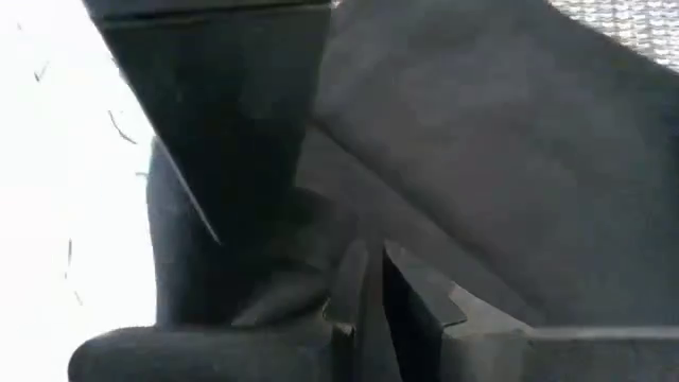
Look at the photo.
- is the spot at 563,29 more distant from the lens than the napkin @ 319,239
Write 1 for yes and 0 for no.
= 1
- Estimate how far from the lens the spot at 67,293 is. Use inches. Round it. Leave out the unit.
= 5
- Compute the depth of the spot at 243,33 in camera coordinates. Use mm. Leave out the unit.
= 43
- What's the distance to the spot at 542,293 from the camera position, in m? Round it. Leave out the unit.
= 0.13
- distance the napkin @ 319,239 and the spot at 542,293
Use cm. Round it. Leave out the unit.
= 8
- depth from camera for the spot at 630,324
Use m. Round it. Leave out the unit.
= 0.12
